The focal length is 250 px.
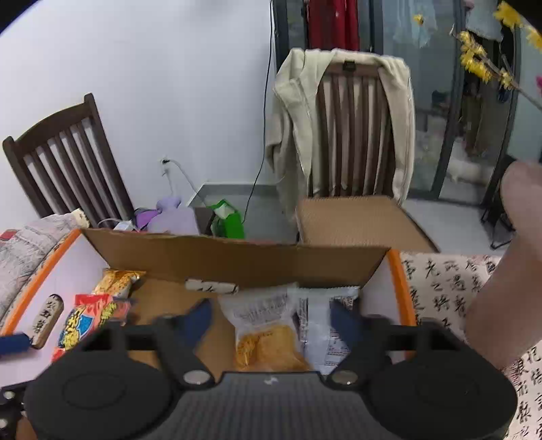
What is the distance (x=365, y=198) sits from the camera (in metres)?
0.86

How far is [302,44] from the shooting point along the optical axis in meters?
1.06

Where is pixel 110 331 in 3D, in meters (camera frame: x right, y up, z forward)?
(-0.058, -0.031, 0.073)

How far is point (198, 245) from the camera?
0.682 feet

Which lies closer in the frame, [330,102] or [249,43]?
[330,102]

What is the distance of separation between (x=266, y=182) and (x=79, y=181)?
1.17 metres

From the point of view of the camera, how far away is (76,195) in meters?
0.65

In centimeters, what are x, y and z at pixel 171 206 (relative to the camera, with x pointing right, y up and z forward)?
(-36.0, 13.4, 84.6)

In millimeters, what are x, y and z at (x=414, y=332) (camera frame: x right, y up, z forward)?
(49, -31, 74)

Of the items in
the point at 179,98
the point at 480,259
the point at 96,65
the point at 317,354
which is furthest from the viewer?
the point at 179,98

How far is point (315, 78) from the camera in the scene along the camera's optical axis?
0.66 metres

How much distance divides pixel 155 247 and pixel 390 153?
2.929 feet

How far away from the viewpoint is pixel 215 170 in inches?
62.95

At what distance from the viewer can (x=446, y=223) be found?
4.580 feet

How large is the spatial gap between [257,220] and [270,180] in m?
0.31

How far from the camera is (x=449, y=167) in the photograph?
5.727 feet

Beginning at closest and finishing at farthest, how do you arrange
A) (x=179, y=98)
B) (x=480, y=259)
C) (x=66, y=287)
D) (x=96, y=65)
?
(x=66, y=287)
(x=480, y=259)
(x=96, y=65)
(x=179, y=98)

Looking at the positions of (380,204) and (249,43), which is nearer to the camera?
(380,204)

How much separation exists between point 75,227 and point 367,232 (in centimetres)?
74.4

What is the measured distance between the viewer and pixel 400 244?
662 millimetres

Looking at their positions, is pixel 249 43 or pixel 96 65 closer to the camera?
pixel 96 65

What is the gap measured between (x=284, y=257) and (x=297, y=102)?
2.228ft

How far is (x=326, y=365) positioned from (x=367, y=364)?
12.7 cm
